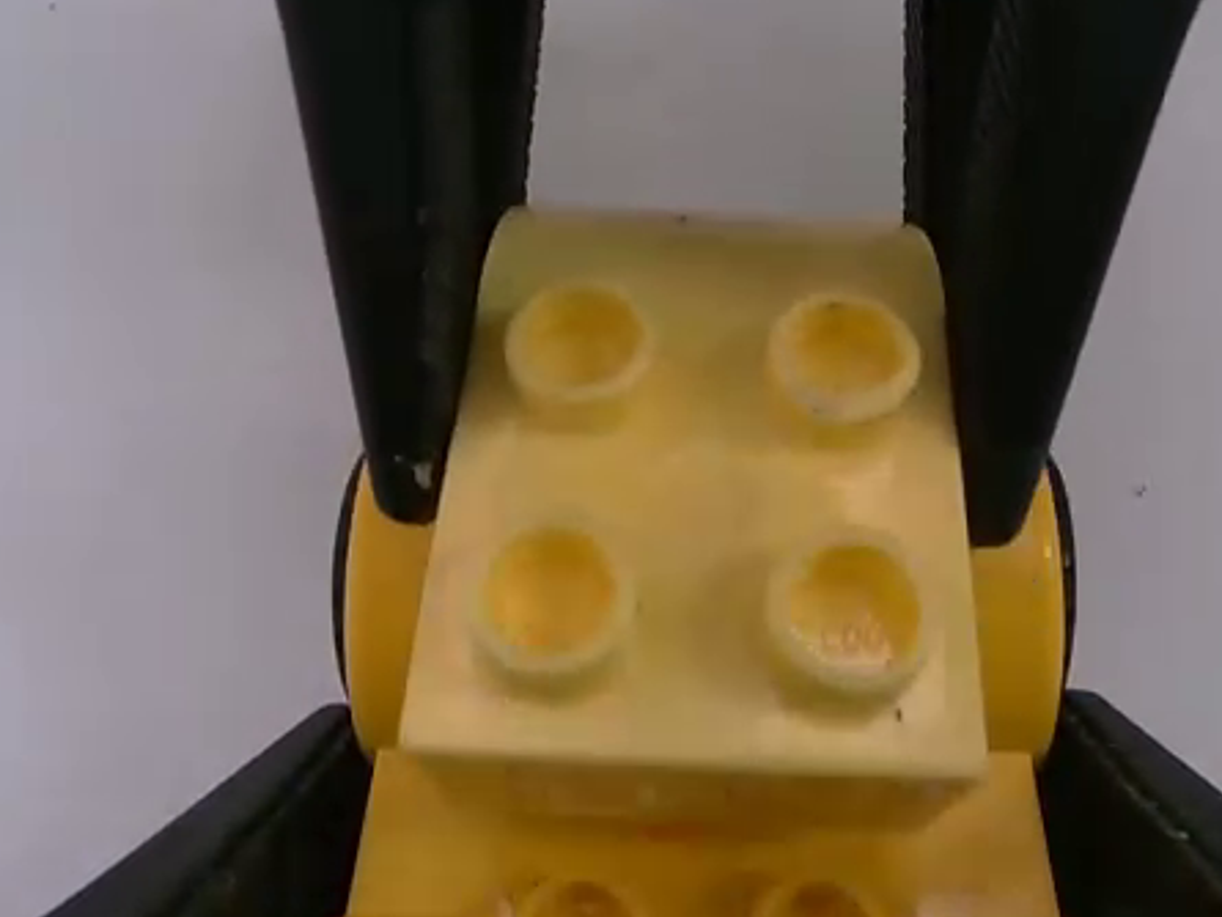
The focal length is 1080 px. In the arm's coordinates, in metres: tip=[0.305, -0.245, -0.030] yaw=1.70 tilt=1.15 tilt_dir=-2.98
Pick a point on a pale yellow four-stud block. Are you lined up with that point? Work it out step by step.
Pale yellow four-stud block: pixel (698, 498)
Going straight down, the gripper lands at: (710, 759)
Offset right in the image: about 0.002 m
Offset up in the image: about 0.005 m
Image right, in the arm's axes = (cos(yaw), sin(yaw)) = (cos(1.70), sin(1.70)) = (-0.129, 0.992)
Image up, in the arm's axes = (-sin(yaw), cos(yaw)) = (-0.992, -0.129)
Move = offset right * image right + offset up * image up = 0.002 * (-0.129, 0.992) + 0.005 * (-0.992, -0.129) = (-0.005, 0.001) m
Goal = tip + move = (0.305, -0.245) + (-0.005, 0.001) = (0.300, -0.244) m
Length of the move = sqrt((-0.005)^2 + 0.001^2) = 0.005 m
Lined up (within 0.02 m)? 0.005 < 0.02, so yes
